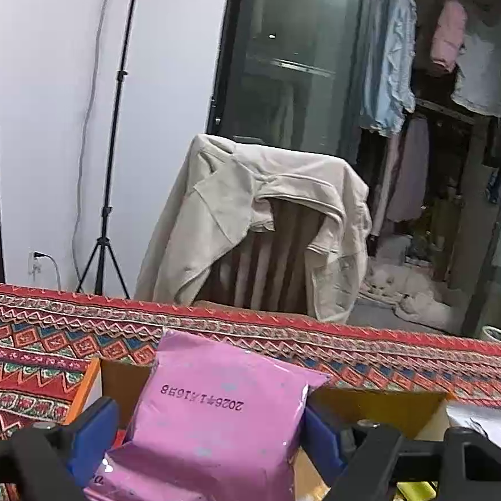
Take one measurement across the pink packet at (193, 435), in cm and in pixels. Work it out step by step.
Real size ≈ 5.4 cm
Opposite edges: (131, 420), (292, 459)
Size in the image = sqrt((292 - 131)^2 + (459 - 420)^2) = 166 px
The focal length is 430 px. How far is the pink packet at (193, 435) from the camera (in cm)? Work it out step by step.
Distance = focal length * real size / size in the image = 430 * 5.4 / 166 = 14.0 cm
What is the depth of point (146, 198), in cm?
173.4
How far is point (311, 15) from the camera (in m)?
1.62
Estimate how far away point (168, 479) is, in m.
0.13
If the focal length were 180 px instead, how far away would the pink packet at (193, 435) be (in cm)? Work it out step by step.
Distance = focal length * real size / size in the image = 180 * 5.4 / 166 = 5.9 cm
